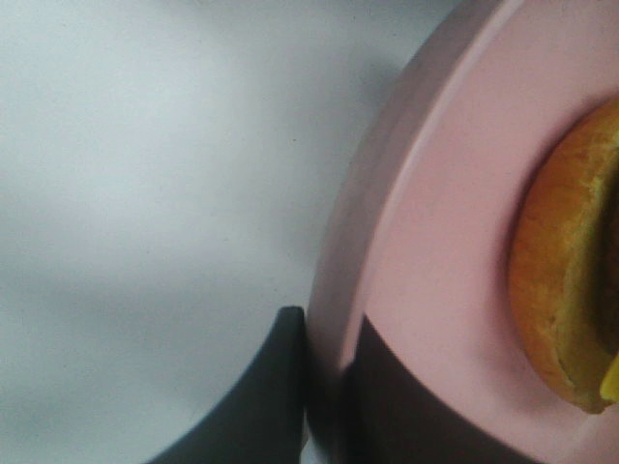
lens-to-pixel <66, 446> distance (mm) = 213
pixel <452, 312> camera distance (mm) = 142
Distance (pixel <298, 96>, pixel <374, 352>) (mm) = 154
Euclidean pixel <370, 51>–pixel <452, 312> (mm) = 148
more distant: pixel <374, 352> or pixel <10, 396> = pixel <10, 396>
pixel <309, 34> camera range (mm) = 218
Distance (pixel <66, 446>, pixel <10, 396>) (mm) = 38
